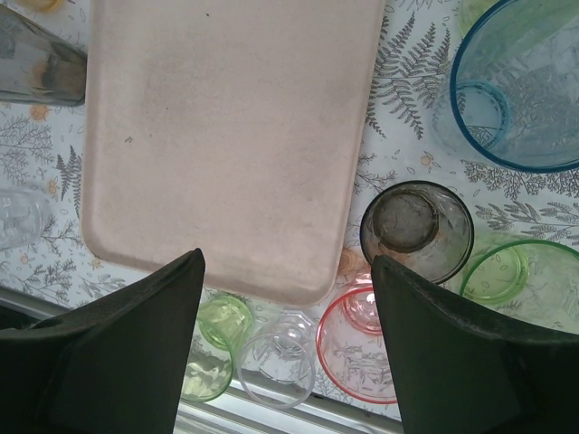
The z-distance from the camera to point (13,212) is 40.1 centimetres.
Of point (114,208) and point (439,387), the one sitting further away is point (114,208).
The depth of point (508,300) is 29.5 centimetres.
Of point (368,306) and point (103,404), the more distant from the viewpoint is point (368,306).
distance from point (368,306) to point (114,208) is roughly 27.4 centimetres
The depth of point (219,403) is 37.6 centimetres.
